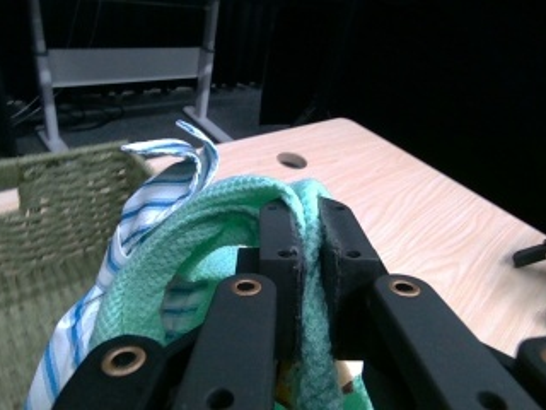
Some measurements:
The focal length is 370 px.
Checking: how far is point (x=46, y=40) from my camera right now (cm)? Looks like 156.8 cm.
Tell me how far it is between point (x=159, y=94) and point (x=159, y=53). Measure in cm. ~49.1 cm
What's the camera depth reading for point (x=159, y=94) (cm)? About 221.0 cm.
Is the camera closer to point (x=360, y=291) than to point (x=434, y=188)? yes
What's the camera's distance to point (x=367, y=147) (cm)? 69.4 cm.
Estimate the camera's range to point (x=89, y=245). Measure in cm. It's 34.9 cm away.
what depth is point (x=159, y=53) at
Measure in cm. The depth is 174.4 cm.
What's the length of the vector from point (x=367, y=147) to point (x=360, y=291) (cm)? My estimate is 64.8 cm.
